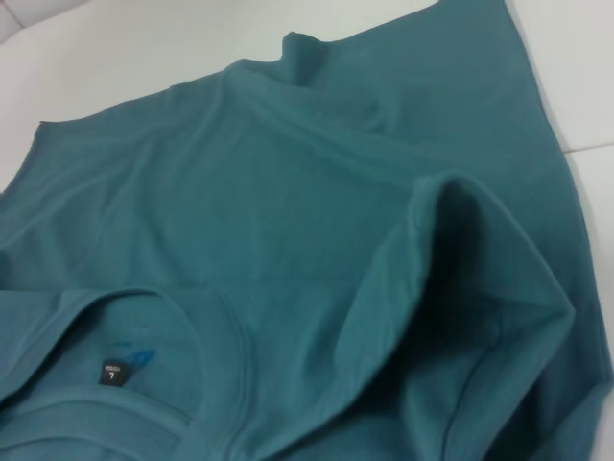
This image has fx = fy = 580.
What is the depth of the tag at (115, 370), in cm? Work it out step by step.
True size: about 1.5 cm
Endpoints: (112, 385), (118, 360)
Apparent size = sqrt((118 - 112)^2 + (385 - 360)^2) = 26 px
Depth = focal length * true size / apparent size = 580 * 1.5 / 26 = 33.5 cm
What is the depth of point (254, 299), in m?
0.340
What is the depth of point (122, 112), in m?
0.599
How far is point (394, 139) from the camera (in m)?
0.383
